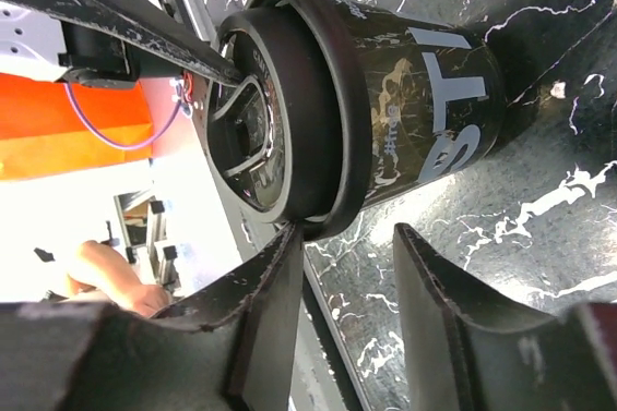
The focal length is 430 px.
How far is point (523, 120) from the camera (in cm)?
17.8
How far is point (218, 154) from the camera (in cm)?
16.6
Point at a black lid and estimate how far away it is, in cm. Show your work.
Location: (275, 132)
Edge pixels: (274, 8), (274, 220)
Size in pixels = 220 - 8 = 212 px
Real size ≈ 6.6 cm
Distance = focal length · real size / size in pixels = 430 · 6.6 / 212 = 13.4 cm
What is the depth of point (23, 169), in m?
0.763
